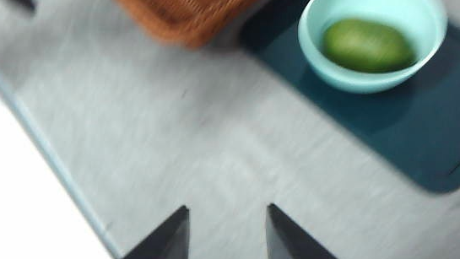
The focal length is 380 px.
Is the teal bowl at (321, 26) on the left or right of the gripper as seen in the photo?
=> Right
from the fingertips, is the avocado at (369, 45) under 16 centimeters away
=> No
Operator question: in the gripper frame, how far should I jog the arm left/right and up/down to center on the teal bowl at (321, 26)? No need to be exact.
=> 10 centimeters right, 3 centimeters up
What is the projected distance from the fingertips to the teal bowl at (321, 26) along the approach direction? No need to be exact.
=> 29 centimeters
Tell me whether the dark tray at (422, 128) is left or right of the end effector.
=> Right
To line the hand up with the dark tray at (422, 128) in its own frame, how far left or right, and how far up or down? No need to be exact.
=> 18 centimeters right, 6 centimeters down
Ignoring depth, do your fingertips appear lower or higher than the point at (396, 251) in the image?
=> Higher
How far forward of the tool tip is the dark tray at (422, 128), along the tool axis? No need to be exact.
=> 22 centimeters
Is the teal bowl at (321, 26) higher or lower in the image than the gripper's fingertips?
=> Higher
